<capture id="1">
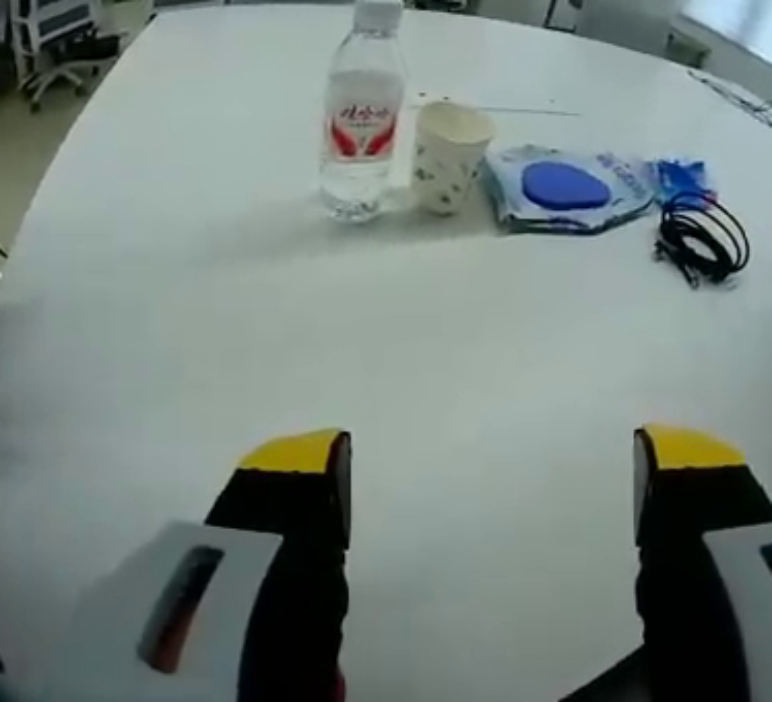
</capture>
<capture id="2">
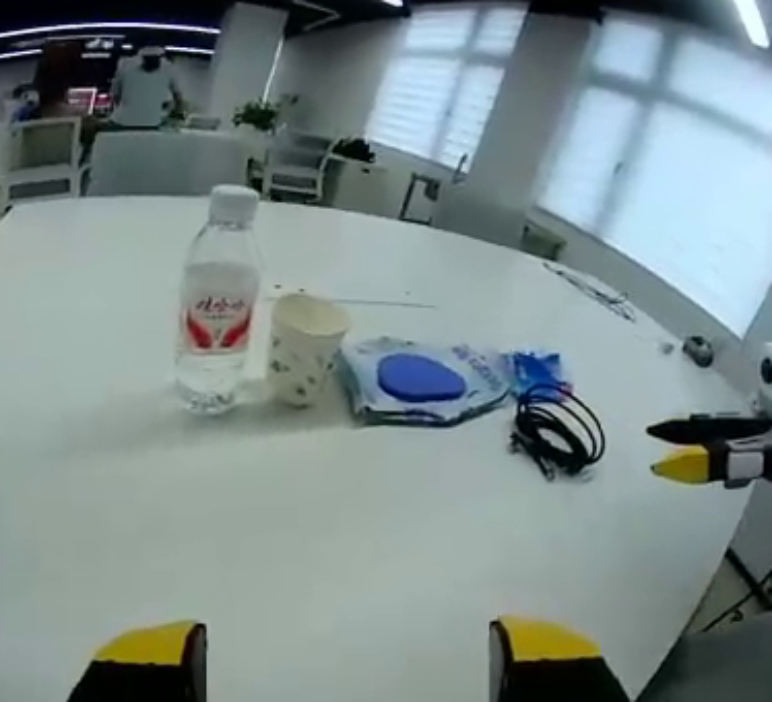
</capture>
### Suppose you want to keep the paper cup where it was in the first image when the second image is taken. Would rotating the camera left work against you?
no

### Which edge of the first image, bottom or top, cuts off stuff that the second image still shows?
top

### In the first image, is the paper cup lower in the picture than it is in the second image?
no

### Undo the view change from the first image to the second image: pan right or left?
left

